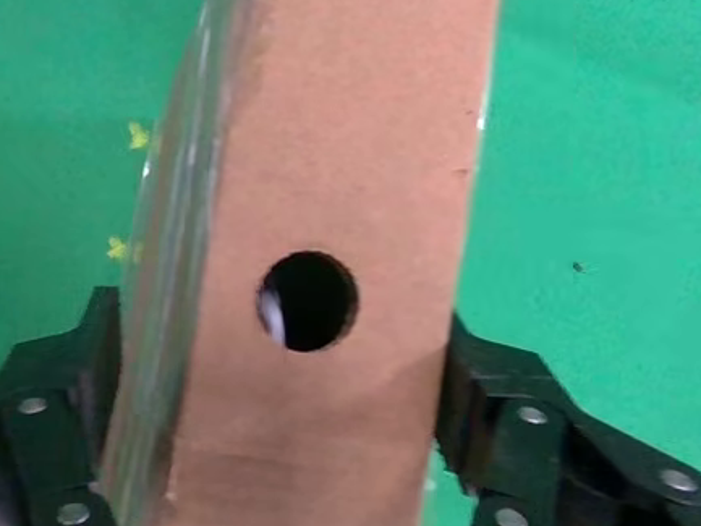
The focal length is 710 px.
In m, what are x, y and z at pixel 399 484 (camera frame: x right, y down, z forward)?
(0.009, 0.042, 0.135)

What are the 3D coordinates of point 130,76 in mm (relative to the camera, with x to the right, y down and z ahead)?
(-116, -98, 361)

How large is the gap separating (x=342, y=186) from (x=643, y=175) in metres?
0.36

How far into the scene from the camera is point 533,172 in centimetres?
43.4

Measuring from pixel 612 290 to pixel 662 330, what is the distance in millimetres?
41

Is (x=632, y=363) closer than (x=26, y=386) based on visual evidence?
No

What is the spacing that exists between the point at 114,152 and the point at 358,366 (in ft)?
0.87

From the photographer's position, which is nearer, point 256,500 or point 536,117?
point 256,500

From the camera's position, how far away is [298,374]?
5.17 inches

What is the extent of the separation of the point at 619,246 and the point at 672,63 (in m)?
0.12

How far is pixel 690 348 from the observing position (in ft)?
1.51

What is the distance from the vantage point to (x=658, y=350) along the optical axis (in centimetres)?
45.4

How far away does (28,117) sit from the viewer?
34.4 cm

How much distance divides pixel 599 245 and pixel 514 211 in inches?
2.27

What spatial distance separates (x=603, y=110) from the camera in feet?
1.47

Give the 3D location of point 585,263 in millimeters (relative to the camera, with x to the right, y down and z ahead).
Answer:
(134, 1, 441)

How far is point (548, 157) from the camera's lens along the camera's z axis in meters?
0.44

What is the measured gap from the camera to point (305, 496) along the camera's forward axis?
0.424 ft

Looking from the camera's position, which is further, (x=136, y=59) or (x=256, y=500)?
(x=136, y=59)

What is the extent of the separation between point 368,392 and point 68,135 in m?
0.28

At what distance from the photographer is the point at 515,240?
0.43m
